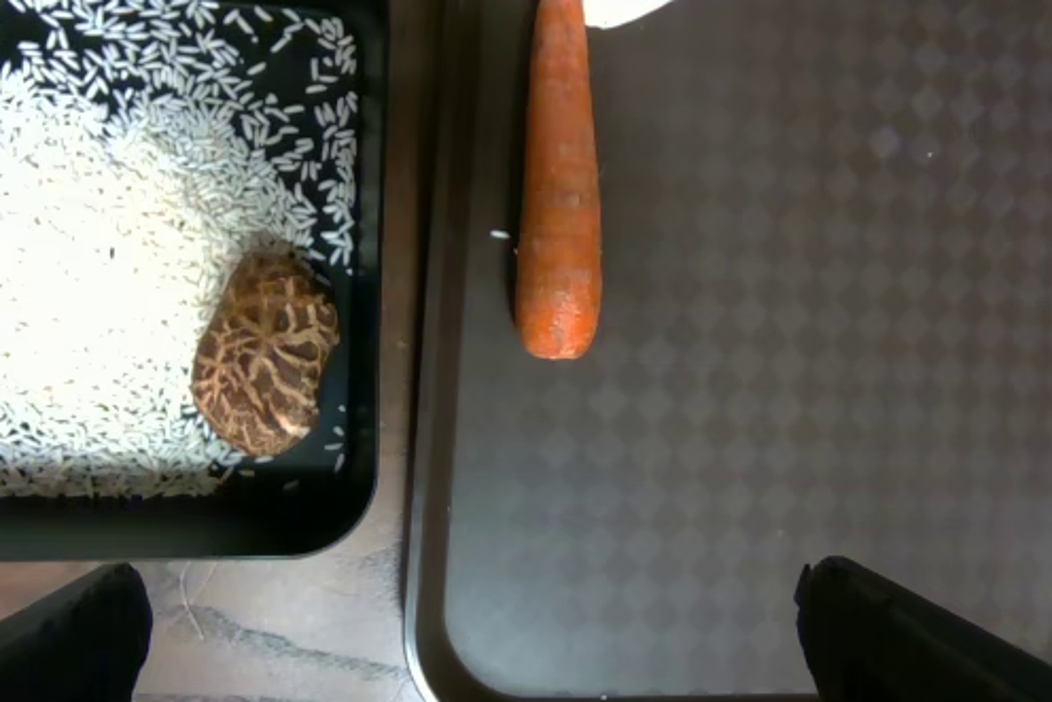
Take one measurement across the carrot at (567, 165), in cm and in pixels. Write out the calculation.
True size ≈ 2.4 cm
Opposite edges: (525, 163), (597, 167)
Size in the image = √((597 - 525)² + (167 - 163)²) = 72 px
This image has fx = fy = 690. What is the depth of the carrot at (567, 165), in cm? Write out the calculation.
Distance from the camera = focal length × true size / size in the image = 690 × 2.4 / 72 = 23.0 cm
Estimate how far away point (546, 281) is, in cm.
22.4
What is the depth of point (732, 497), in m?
0.262
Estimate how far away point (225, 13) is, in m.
0.231
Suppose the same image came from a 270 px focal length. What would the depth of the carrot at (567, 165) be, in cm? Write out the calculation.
Distance from the camera = focal length × true size / size in the image = 270 × 2.4 / 72 = 9.0 cm
